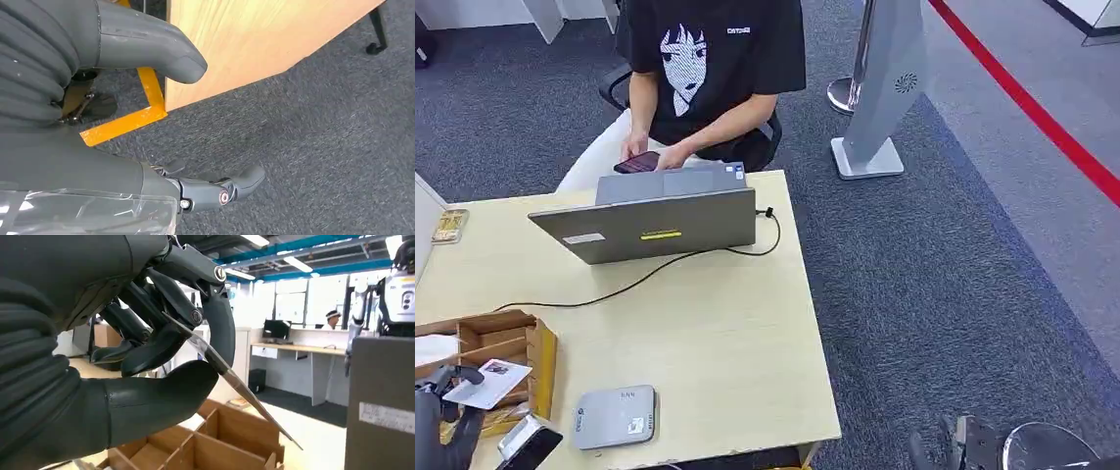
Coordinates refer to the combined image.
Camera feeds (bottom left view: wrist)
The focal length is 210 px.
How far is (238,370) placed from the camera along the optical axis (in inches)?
27.11

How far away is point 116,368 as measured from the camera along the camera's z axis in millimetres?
1093

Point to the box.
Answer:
(220, 441)

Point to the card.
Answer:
(235, 382)
